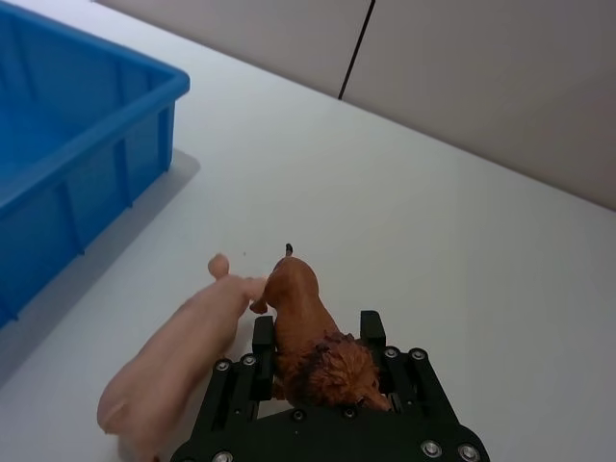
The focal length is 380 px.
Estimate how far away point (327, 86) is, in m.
0.47
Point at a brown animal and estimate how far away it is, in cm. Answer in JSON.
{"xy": [323, 370], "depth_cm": 13.3}
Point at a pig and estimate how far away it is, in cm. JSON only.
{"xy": [144, 399], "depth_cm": 13.9}
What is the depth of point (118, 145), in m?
0.21
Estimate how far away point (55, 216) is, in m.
0.18
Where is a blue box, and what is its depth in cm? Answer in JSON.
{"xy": [89, 103], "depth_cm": 28.1}
